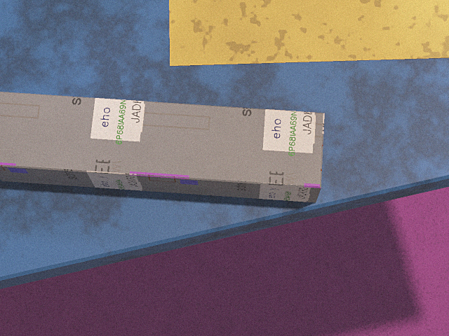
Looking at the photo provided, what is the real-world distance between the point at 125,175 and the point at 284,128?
3.93 inches

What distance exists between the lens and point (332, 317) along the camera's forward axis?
1.267 meters

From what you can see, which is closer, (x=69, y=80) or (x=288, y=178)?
(x=288, y=178)

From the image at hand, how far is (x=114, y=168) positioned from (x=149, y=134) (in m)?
0.030

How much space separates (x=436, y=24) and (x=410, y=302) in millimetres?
720

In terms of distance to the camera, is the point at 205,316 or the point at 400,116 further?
the point at 205,316

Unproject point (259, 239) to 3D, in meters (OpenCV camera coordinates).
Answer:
(0.049, 0.100, 1.299)

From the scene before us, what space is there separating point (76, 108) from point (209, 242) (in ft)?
2.459

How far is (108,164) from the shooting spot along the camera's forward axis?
0.555 meters

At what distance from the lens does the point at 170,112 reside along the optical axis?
56.4cm

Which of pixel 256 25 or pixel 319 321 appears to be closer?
pixel 256 25

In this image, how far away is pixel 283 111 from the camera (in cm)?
56.3

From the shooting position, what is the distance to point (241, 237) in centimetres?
129.9

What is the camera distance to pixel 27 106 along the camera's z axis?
566 millimetres

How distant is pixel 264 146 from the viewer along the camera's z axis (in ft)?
1.828

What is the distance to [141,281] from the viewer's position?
50.53 inches

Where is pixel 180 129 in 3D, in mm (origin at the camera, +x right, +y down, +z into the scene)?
(-26, -24, 561)
